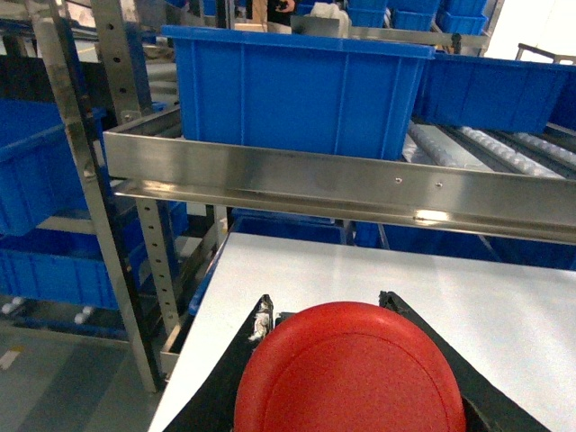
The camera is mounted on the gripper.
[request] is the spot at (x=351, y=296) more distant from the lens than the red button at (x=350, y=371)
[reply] Yes
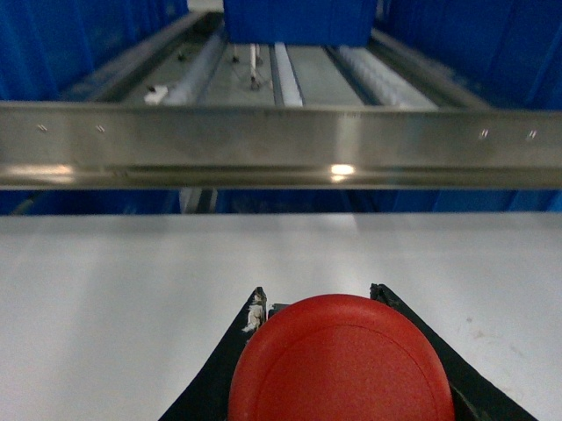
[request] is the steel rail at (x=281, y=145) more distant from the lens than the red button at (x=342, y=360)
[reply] Yes
